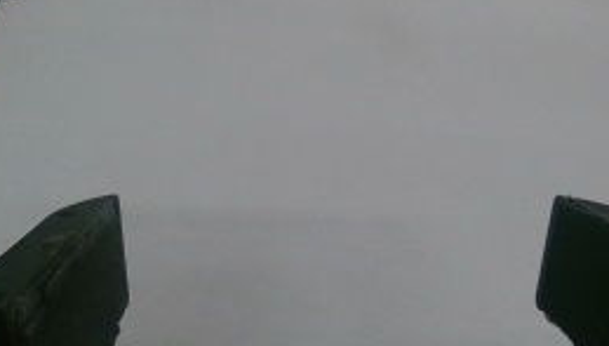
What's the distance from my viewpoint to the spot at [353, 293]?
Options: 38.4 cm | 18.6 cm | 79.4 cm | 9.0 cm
18.6 cm
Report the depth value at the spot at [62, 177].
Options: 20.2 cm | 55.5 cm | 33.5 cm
20.2 cm
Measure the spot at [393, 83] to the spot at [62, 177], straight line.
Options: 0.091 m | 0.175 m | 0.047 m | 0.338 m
0.175 m
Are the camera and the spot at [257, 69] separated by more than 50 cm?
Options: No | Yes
No
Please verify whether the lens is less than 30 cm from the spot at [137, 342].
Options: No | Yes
Yes
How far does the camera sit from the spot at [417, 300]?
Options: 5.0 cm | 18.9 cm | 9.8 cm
18.9 cm
